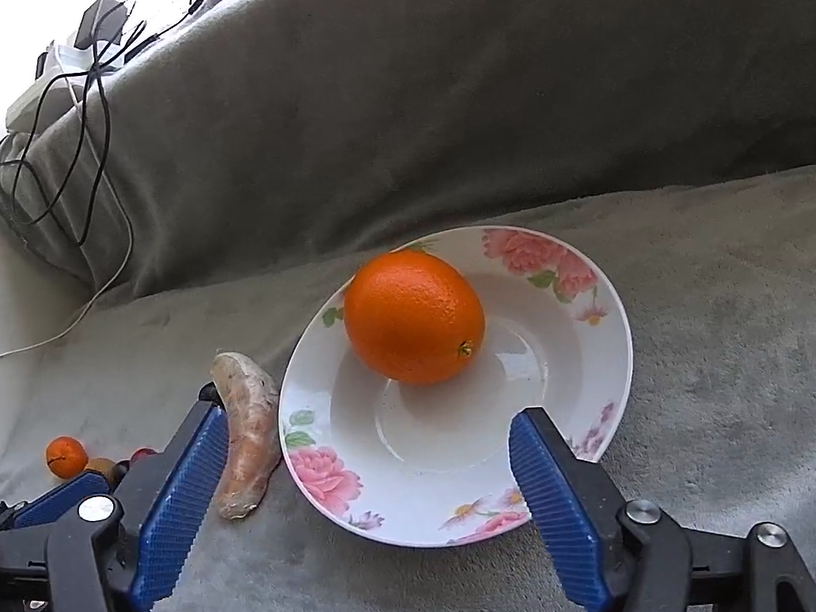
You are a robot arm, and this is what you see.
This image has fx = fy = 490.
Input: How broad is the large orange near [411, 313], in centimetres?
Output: ~6.9 cm
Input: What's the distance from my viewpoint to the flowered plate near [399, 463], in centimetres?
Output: ~22.9 cm
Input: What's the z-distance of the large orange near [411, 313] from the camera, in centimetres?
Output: ~22.2 cm
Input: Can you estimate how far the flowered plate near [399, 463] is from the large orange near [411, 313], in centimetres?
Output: ~7.5 cm
